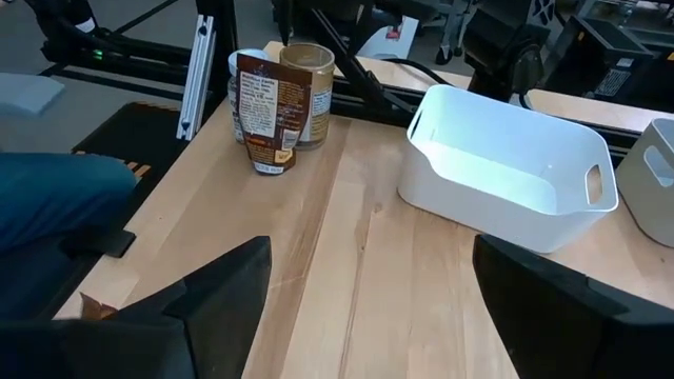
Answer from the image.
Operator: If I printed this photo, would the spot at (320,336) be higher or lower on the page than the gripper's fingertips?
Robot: In the photo, the spot at (320,336) appears lower than the gripper's fingertips.
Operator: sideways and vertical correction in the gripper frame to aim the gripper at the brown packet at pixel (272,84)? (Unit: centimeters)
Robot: The in-plane displacement from the gripper axis to the brown packet at pixel (272,84) amounts to 8 cm to the left and 4 cm up.
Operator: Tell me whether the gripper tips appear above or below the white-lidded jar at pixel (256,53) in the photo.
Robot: In the photo, the gripper tips are below the white-lidded jar at pixel (256,53).
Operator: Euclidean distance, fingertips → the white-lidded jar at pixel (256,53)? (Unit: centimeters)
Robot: The white-lidded jar at pixel (256,53) lies roughly 31 cm from the fingertips.
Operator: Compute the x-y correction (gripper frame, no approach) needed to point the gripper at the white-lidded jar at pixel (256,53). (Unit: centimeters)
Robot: The in-plane displacement from the gripper axis to the white-lidded jar at pixel (256,53) amounts to 10 cm to the left and 7 cm up.
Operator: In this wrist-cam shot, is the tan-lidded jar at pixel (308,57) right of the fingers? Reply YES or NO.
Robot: NO
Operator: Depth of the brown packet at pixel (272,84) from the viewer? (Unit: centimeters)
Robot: The distance from the camera to the brown packet at pixel (272,84) is 33 cm.
